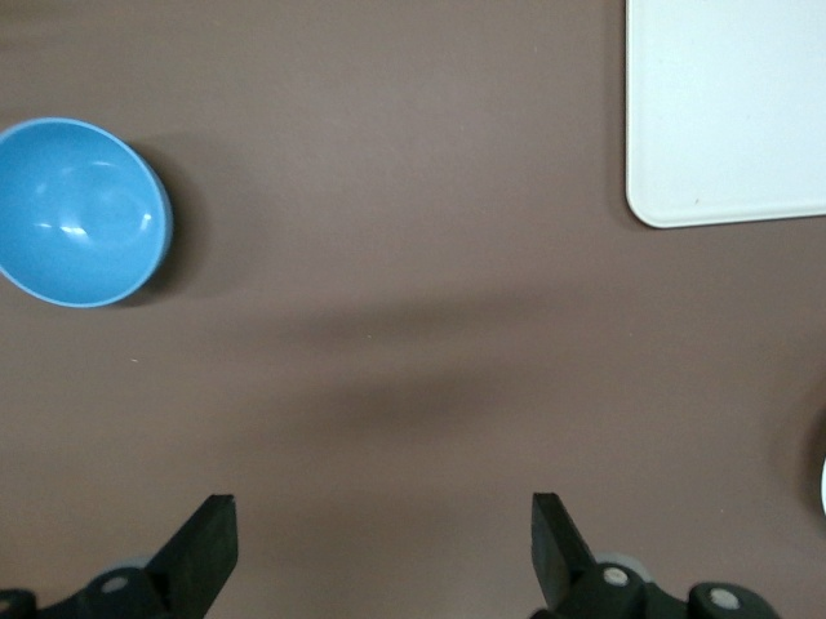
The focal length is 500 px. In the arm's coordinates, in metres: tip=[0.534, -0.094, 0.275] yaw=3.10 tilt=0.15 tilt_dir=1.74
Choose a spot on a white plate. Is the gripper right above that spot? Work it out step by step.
White plate: pixel (727, 74)
Going straight down, the gripper lands at: (395, 312)
Error right in the image ≈ 0.278 m
Error up in the image ≈ 0.192 m
Image right, in the arm's axes = (cos(yaw), sin(yaw)) = (cos(3.10), sin(3.10)) = (-0.999, 0.042)
Image up, in the arm's axes = (-sin(yaw), cos(yaw)) = (-0.042, -0.999)
Move = error right × image right + error up × image up = 0.278 × (-0.999, 0.042) + 0.192 × (-0.042, -0.999) = (-0.286, -0.180) m
Goal = tip + move = (0.534, -0.094) + (-0.286, -0.180) = (0.248, -0.274) m
Length of the move = √((-0.286)² + (-0.180)²) = 0.338 m
Lined up (within 0.02 m)? 0.338 ≥ 0.02, so no
